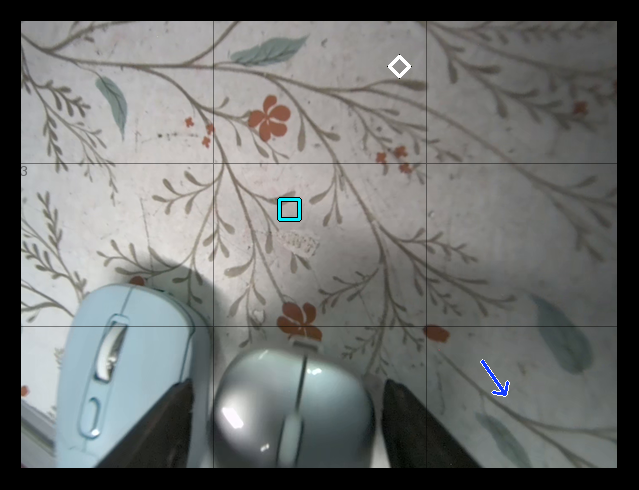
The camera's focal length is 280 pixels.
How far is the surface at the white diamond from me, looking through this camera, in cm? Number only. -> 9.4
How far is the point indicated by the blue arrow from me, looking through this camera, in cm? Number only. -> 10.2
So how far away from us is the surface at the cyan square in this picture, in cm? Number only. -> 10.5
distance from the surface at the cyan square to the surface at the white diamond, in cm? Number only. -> 5.7
